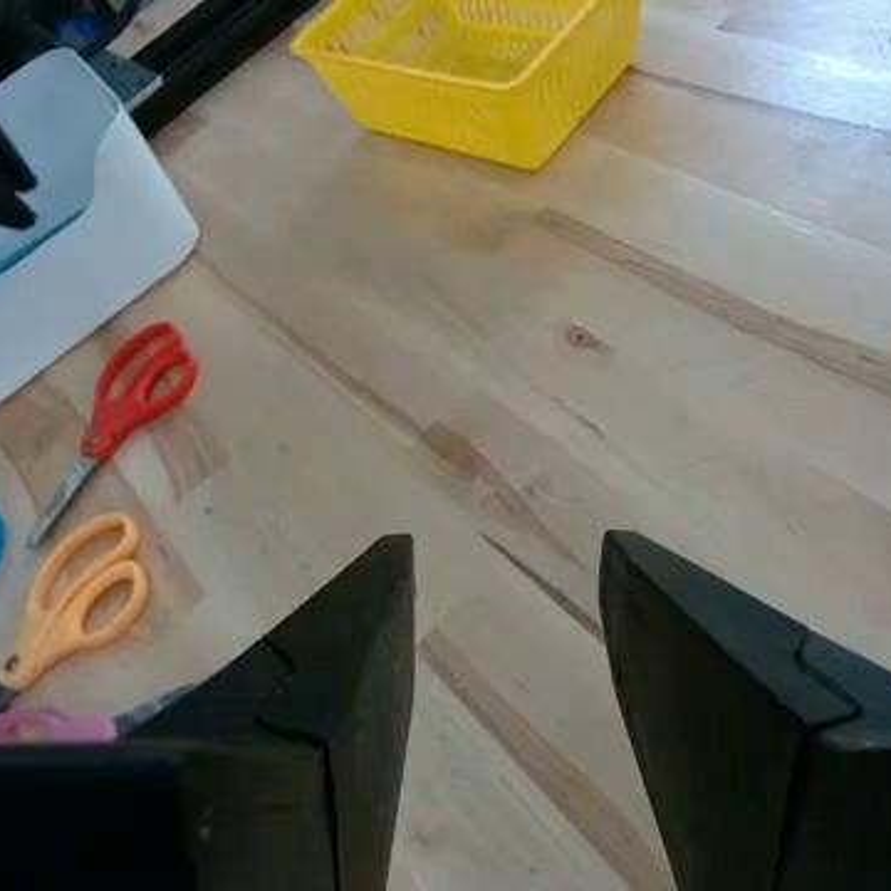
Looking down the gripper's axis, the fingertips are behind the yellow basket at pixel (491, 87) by 0.273 m.
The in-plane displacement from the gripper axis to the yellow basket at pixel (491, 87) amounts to 0.008 m right and 0.075 m up.
